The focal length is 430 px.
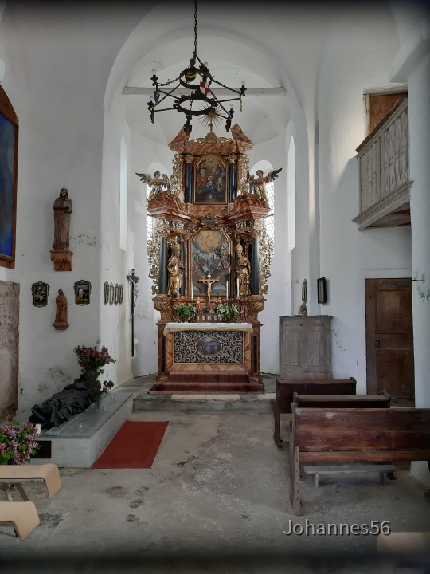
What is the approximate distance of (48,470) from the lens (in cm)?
384

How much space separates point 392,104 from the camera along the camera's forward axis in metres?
6.95

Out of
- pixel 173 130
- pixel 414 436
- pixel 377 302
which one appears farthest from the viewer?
pixel 173 130

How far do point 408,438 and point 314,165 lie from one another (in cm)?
610

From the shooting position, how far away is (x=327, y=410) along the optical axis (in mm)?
3719

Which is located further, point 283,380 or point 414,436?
point 283,380

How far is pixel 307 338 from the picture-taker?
734 centimetres

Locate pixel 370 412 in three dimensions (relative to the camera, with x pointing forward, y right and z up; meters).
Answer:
(3.70, 1.35, -1.09)

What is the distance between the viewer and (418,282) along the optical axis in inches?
164

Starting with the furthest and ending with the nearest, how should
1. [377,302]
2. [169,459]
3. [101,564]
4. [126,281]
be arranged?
1. [126,281]
2. [377,302]
3. [169,459]
4. [101,564]

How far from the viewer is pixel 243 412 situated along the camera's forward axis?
24.6ft

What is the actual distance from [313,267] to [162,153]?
6.29 meters

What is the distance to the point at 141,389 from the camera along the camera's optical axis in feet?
29.8

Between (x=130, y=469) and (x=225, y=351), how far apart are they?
4807 mm

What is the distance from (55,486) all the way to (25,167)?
6180 millimetres

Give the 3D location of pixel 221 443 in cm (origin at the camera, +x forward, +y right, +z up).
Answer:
(572, 9, -210)

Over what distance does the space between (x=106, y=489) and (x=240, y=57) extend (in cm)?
909

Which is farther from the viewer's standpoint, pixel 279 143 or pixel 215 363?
pixel 279 143

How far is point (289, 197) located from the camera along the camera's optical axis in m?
11.4

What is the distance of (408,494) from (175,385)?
5.58 metres

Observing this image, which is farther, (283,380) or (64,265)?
(64,265)

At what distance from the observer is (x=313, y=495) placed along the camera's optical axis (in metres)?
4.03

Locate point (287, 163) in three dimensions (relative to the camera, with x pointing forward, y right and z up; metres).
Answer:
(11.38, 1.92, 3.30)
